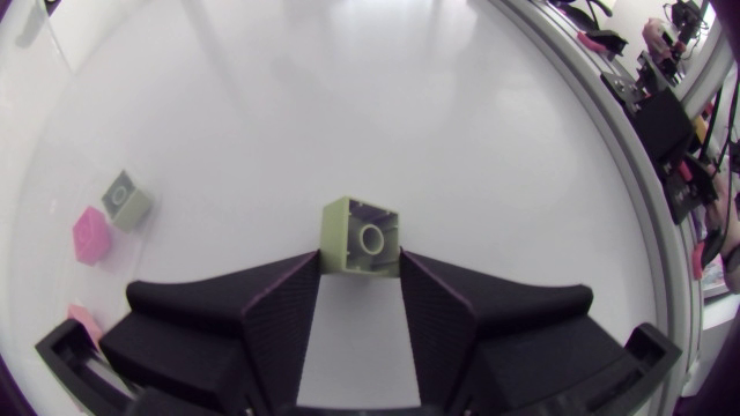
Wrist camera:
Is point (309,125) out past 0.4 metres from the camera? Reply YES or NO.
NO
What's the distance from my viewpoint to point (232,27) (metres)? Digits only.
0.246
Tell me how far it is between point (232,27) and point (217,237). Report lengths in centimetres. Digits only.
25.8
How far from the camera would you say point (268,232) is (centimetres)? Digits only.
13.8
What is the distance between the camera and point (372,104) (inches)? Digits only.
7.0
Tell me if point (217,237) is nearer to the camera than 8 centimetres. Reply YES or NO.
NO
